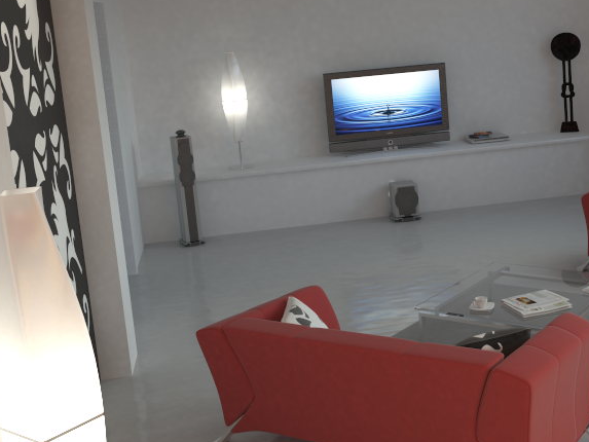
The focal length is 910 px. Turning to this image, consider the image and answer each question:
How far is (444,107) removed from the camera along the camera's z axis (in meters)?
10.00

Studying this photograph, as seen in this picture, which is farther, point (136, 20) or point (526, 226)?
point (136, 20)

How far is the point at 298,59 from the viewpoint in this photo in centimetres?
1000

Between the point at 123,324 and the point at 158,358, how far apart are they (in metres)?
0.47

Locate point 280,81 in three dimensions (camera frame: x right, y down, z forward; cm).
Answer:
(-16, -154, 1003)

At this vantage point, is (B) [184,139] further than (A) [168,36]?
No

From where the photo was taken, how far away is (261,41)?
992 centimetres

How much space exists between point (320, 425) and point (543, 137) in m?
6.42

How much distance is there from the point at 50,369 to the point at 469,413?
189 centimetres

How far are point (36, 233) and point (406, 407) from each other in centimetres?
202

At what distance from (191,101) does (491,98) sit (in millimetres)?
3396

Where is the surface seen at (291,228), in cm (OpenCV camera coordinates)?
(-3, 8, 971)

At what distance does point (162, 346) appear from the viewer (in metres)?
6.57

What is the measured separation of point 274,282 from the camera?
784 cm

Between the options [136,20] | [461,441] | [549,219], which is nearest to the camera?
[461,441]

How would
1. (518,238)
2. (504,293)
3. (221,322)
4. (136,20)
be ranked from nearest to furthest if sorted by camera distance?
(221,322) < (504,293) < (518,238) < (136,20)

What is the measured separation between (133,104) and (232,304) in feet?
11.2

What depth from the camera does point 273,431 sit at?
4687 mm

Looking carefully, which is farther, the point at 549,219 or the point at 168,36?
the point at 168,36

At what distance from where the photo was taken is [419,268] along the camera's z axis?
7799 millimetres

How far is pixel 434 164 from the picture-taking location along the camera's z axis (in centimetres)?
976

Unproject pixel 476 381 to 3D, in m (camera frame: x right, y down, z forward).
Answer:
(0.76, 0.67, 3.82)

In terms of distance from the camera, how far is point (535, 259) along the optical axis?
7.72m
